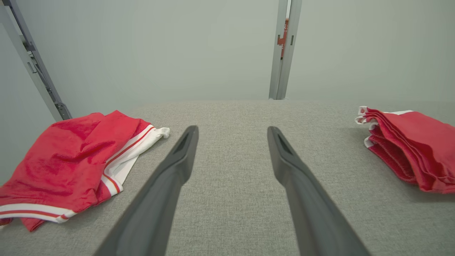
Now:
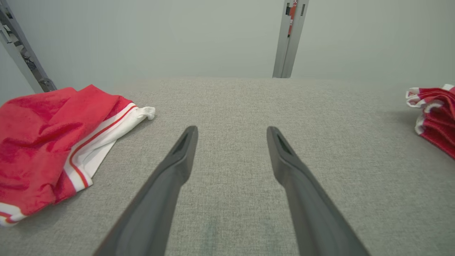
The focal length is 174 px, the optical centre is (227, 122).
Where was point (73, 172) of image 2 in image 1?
[107, 180]
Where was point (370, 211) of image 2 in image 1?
[345, 205]
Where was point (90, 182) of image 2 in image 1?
[121, 189]
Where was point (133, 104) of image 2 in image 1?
[151, 126]
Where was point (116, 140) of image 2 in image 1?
[138, 155]
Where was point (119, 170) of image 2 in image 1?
[143, 179]
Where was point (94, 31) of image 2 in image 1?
[108, 61]
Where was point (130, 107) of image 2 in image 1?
[149, 128]
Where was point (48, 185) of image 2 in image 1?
[92, 189]
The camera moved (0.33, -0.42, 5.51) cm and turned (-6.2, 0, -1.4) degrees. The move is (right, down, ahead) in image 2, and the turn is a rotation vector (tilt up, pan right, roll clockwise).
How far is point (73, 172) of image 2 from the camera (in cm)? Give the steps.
In image 1: (107, 180)
Lens distortion: too large to triangulate
Depth by eye ≈ 18.0 cm
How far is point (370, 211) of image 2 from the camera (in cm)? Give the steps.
In image 1: (345, 205)
Lens distortion: too large to triangulate
Depth by eye ≈ 15.8 cm
